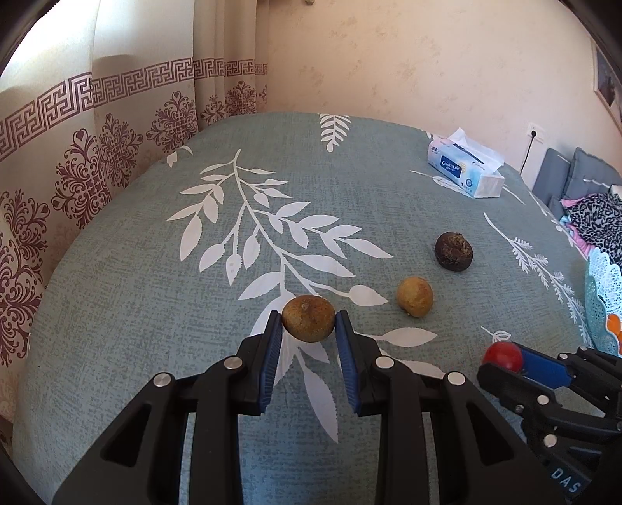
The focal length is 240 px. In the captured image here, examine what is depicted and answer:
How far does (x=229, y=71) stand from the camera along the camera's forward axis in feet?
1.684

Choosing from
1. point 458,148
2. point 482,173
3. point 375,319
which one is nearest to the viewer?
point 375,319

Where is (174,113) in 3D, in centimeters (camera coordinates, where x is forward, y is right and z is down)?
(35.4, -26.3, -28.2)

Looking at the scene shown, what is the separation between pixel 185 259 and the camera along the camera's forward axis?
0.175 metres

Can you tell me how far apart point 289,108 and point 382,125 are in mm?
681

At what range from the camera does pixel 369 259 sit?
19.4 cm

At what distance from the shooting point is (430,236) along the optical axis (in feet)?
0.732

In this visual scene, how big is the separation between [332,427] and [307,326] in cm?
5.9

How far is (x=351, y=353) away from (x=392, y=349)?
69 mm

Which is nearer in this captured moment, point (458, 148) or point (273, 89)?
point (458, 148)

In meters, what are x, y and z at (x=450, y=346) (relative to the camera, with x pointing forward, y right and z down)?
(0.139, 0.100, 0.064)

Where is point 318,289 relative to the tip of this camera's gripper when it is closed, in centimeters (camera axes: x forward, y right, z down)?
(3.9, 0.8, -1.1)

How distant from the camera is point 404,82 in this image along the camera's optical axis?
0.801 m

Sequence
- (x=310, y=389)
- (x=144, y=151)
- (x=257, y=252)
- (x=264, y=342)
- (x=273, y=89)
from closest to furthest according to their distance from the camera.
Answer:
(x=264, y=342) → (x=310, y=389) → (x=257, y=252) → (x=144, y=151) → (x=273, y=89)

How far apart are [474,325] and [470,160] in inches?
11.01

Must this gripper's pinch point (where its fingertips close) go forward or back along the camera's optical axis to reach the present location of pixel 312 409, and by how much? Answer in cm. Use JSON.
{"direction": "back", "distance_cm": 2.0}

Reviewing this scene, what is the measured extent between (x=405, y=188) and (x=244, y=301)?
242 mm

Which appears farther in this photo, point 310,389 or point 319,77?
point 319,77

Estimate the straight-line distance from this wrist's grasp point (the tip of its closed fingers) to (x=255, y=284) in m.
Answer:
0.056

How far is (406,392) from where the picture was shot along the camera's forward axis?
0.204 feet

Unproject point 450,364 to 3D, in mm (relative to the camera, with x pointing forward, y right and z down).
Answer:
(130, 97, 74)

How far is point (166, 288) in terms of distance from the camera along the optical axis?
153 mm

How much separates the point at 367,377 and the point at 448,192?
31.4 cm

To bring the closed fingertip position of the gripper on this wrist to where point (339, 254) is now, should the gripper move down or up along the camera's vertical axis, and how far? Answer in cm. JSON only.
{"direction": "up", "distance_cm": 3.7}

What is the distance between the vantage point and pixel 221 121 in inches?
17.22

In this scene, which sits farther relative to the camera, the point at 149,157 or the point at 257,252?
the point at 149,157

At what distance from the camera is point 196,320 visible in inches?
5.59
